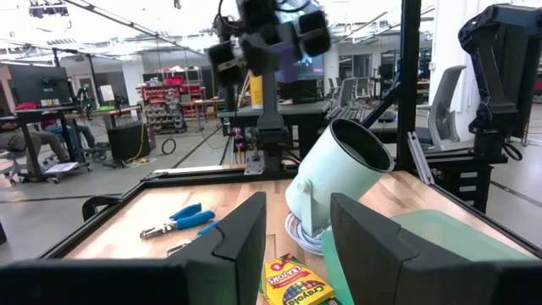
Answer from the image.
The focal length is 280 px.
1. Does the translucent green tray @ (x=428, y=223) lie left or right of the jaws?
Right
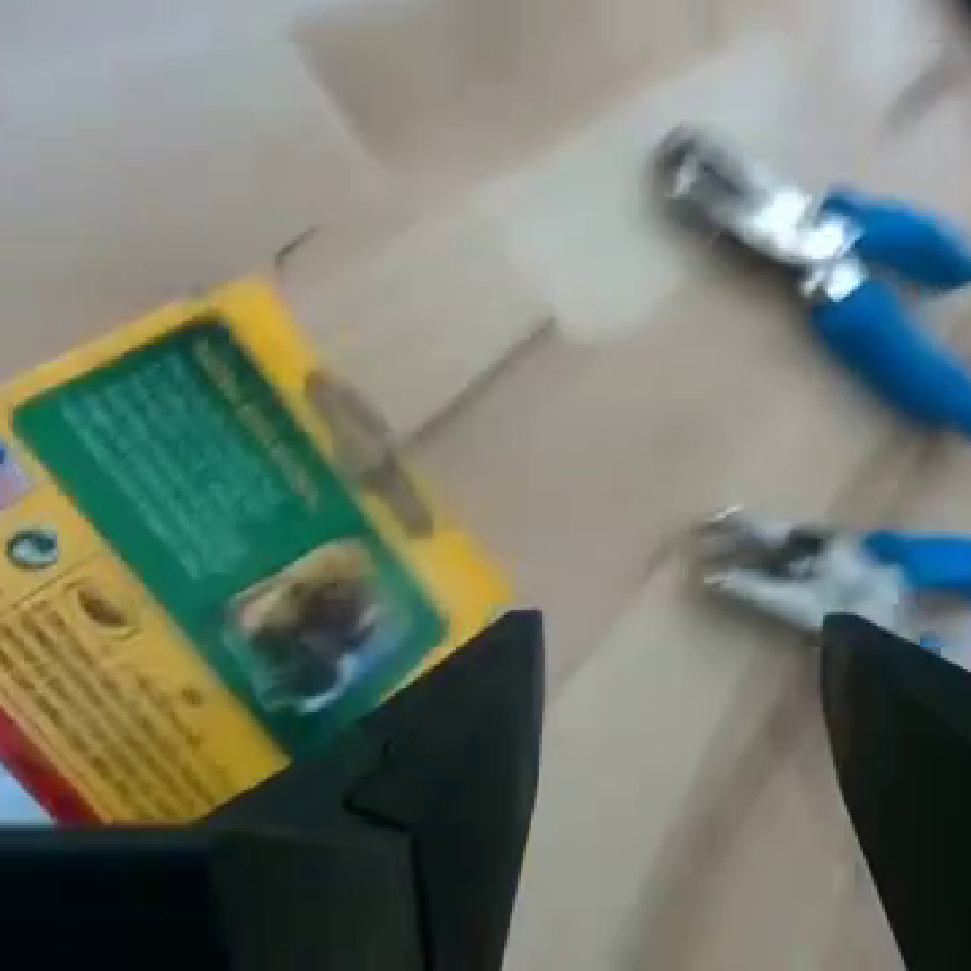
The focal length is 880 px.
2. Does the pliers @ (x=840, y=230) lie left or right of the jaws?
Right
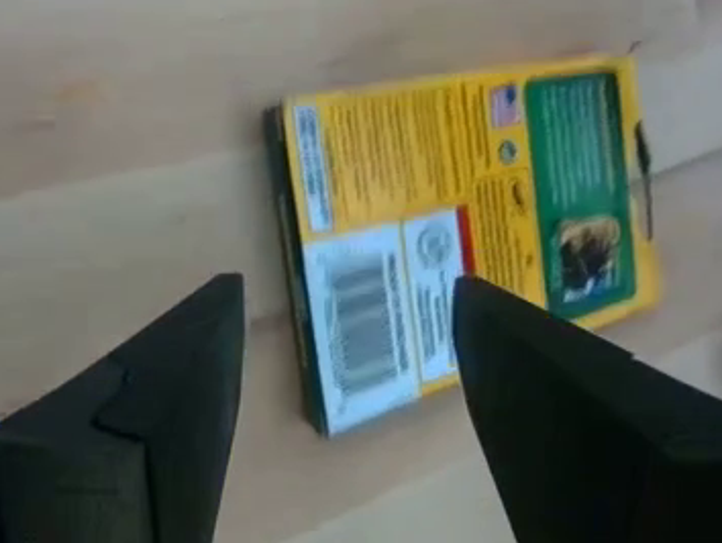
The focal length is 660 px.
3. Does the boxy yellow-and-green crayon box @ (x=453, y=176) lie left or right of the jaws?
Right
